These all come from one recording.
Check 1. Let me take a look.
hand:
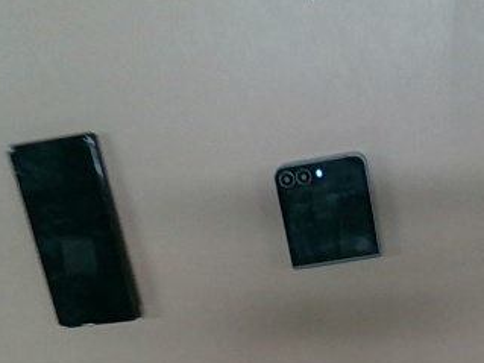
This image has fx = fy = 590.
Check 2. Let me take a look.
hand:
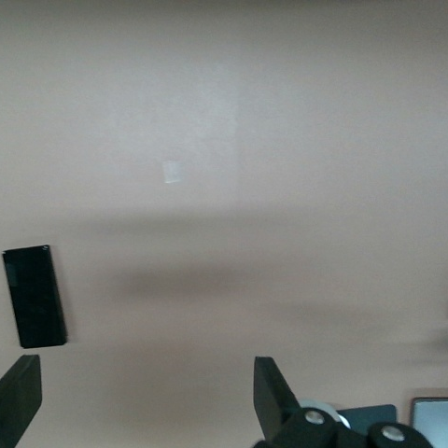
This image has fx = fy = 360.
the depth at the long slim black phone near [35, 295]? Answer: Approximately 54.7 cm.
